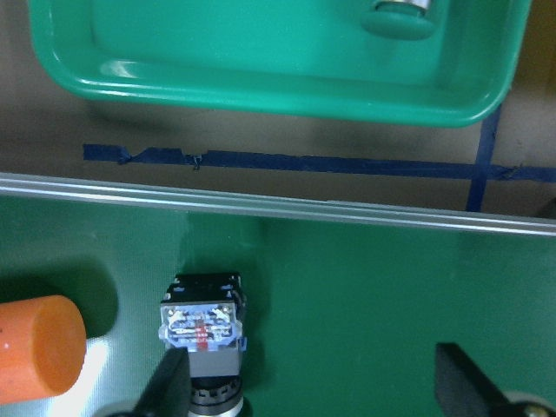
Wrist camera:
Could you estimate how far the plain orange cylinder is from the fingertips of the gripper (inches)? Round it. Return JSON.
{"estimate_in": 5}
